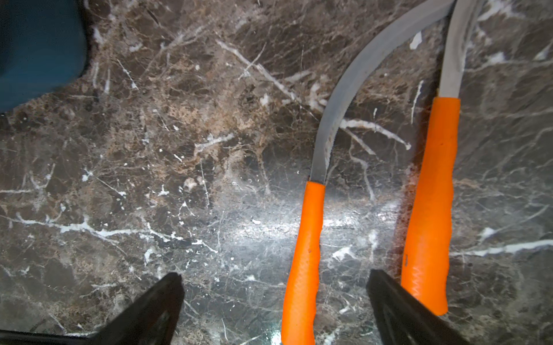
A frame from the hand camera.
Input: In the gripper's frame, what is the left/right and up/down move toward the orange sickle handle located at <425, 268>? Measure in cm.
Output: right: 10.6 centimeters, down: 3.2 centimeters
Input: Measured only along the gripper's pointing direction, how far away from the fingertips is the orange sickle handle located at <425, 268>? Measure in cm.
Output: about 3.3 centimeters
